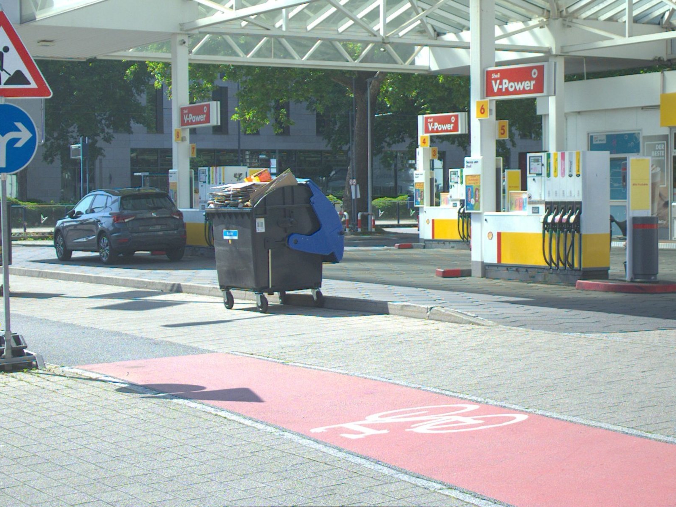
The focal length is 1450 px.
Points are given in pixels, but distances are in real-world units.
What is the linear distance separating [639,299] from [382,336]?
240 inches

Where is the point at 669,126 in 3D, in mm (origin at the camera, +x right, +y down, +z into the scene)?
(8286, -3162, 36277)

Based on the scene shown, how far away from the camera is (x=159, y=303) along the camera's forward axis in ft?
60.4

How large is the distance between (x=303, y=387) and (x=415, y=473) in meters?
3.34

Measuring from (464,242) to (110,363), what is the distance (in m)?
22.8

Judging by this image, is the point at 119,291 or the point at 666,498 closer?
the point at 666,498

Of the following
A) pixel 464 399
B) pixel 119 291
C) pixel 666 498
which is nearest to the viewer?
pixel 666 498

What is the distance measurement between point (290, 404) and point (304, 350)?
2.89m

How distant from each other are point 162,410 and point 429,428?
6.45 ft

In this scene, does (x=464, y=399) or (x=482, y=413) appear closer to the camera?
(x=482, y=413)

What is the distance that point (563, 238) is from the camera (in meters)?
21.4

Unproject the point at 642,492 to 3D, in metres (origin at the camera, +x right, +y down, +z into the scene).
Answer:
(1.49, 1.16, 7.11)

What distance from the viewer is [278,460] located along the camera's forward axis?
8196 millimetres

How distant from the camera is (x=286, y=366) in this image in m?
12.1

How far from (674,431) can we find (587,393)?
163 cm

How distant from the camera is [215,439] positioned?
29.3 feet

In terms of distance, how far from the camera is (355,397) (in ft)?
33.9

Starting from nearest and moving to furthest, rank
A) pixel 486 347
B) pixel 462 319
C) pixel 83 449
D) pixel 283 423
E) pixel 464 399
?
1. pixel 83 449
2. pixel 283 423
3. pixel 464 399
4. pixel 486 347
5. pixel 462 319

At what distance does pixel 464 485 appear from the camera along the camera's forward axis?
744 centimetres

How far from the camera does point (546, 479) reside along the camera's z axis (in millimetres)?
7537

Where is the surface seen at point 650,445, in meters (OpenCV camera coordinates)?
(1.80, 1.10, 8.38)

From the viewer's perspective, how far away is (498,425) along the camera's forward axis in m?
9.08
